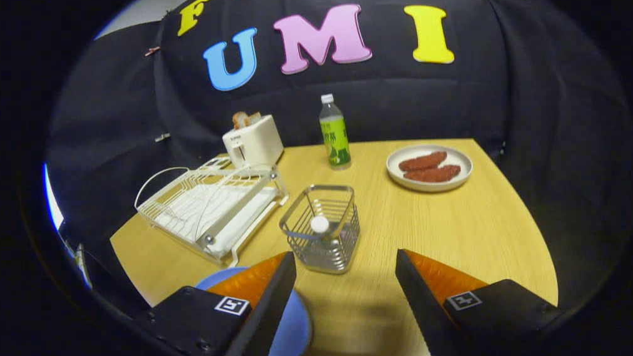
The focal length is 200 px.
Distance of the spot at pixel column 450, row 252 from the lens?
about 0.215 meters
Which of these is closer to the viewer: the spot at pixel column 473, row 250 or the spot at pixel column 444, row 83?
the spot at pixel column 473, row 250
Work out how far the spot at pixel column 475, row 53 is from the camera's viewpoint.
about 0.427 meters
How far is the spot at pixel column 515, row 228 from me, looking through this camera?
about 0.191 meters
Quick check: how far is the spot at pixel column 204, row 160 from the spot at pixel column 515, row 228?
about 1.347 meters
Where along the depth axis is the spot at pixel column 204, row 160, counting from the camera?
about 1.094 meters
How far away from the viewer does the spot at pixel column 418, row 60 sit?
about 0.530 meters
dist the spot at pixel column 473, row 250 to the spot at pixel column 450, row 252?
about 0.035 meters
